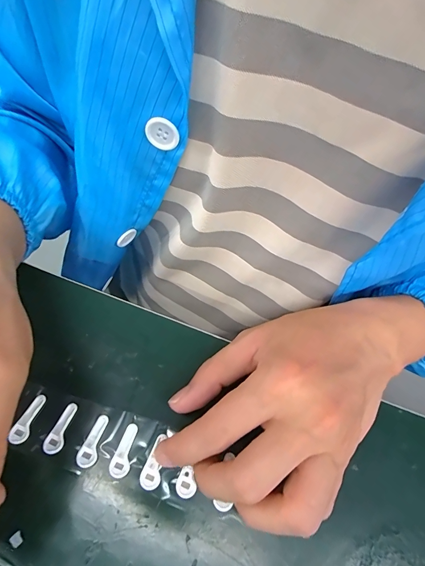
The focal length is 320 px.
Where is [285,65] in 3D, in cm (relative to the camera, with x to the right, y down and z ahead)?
(3.4, -10.0, 15.3)

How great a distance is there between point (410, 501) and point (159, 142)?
254mm

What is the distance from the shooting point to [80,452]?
18.1 centimetres

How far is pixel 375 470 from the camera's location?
190 millimetres

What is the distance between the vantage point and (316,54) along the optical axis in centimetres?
14.9

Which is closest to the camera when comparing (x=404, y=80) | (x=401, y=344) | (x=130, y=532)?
(x=404, y=80)

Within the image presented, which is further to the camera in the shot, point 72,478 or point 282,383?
point 72,478

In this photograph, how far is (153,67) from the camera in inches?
6.64

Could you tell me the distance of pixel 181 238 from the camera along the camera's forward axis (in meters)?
0.26

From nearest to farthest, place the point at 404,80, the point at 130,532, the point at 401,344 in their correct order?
1. the point at 404,80
2. the point at 130,532
3. the point at 401,344

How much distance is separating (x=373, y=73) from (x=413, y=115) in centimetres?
2.6

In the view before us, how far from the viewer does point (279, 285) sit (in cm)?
25.1

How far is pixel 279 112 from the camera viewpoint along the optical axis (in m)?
0.17

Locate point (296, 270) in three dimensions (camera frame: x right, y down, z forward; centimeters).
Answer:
(6.0, -0.9, 23.5)

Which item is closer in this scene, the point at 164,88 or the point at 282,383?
the point at 282,383

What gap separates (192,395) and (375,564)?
0.13 m

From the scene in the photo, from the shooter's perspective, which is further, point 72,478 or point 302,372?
point 72,478

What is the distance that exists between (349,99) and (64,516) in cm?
25.4

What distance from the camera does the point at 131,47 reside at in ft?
0.54

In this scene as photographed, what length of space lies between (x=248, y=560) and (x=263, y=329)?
120 mm

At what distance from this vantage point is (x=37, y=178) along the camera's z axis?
9.43 inches

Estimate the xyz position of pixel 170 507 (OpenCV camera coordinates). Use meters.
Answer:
(-0.023, 0.122, 0.172)
